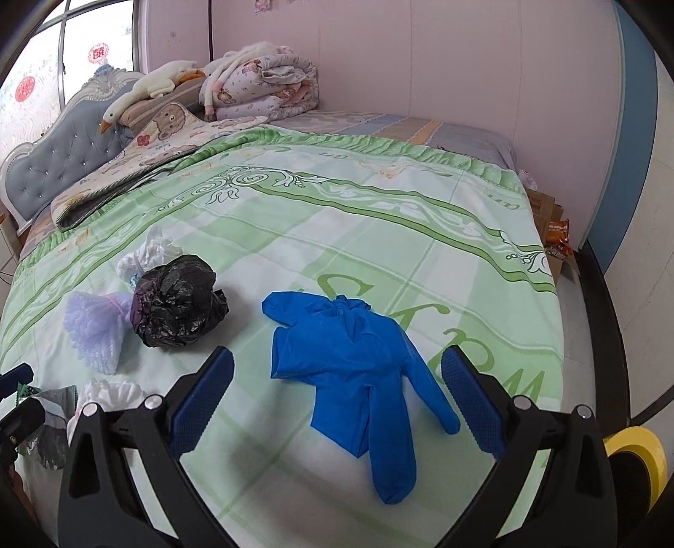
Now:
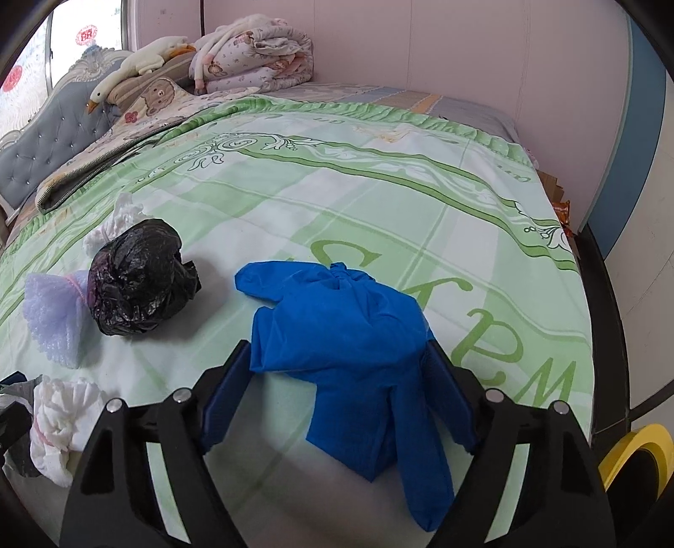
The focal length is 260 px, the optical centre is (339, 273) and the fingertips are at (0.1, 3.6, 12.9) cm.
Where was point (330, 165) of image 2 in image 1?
[335, 204]
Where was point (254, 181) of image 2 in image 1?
[268, 218]
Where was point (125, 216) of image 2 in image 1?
[156, 247]
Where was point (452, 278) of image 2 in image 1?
[432, 303]
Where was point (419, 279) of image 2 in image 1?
[404, 305]
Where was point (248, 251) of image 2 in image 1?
[267, 283]
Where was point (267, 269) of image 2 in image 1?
[287, 299]
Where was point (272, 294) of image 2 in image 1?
[290, 320]
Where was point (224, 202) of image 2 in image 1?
[243, 237]
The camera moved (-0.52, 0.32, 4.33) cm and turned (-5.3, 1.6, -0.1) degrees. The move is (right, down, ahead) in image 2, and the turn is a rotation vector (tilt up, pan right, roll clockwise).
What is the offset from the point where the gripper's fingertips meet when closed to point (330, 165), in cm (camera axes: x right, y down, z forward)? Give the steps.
Match in image 1: (335, 204)
Lens distortion: too large to triangulate
Estimated depth ≈ 28.5 cm
Right of the camera ≈ -1.0 cm
Down from the camera ≈ -12.7 cm
Offset = (right, down, depth) - fingertips = (-1.0, -12.7, 28.5) - (0.1, 3.6, 12.9) = (-1.1, -16.3, 15.6) cm
Between the fingers? no
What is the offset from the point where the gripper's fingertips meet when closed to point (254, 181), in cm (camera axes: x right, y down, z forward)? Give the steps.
Match in image 1: (268, 218)
Lens distortion: too large to triangulate
Estimated depth ≈ 26.3 cm
Right of the camera ≈ -9.3 cm
Down from the camera ≈ -10.2 cm
Offset = (right, down, depth) - fingertips = (-9.3, -10.2, 26.3) - (0.1, 3.6, 12.9) = (-9.4, -13.8, 13.4) cm
Between the fingers? no
